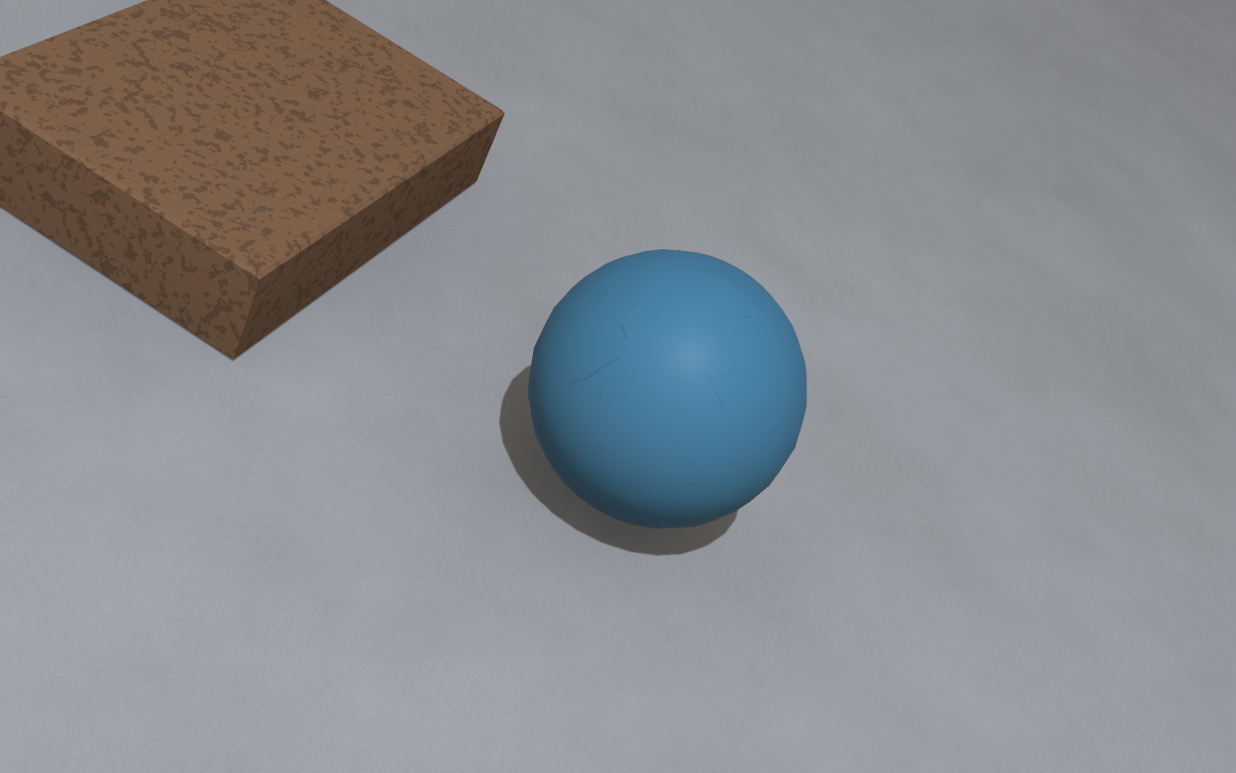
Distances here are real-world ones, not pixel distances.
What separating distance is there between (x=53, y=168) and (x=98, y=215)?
13mm

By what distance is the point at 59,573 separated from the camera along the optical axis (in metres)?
0.26

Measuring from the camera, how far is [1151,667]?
0.36 metres

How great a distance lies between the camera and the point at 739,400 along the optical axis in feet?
0.95

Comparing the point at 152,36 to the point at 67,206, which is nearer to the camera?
the point at 67,206

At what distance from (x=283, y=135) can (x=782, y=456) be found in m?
0.13

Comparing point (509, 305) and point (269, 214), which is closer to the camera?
point (269, 214)

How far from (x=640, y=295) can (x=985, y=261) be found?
21.8cm

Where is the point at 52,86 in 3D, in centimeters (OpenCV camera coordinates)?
(-11.7, -6.2, 31.6)

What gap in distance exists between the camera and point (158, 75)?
33.4cm

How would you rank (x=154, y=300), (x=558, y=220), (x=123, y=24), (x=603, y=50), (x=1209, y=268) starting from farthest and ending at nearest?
(x=1209, y=268) > (x=603, y=50) > (x=558, y=220) > (x=123, y=24) > (x=154, y=300)

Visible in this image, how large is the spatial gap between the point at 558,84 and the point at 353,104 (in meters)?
0.11

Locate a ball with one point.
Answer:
(667,388)

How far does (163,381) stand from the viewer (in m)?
0.30

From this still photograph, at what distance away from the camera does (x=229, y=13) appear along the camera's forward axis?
365mm

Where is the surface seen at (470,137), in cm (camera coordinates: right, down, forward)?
(-3.5, -6.0, 36.9)

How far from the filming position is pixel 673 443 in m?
0.29

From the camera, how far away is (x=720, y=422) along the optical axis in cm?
28.7
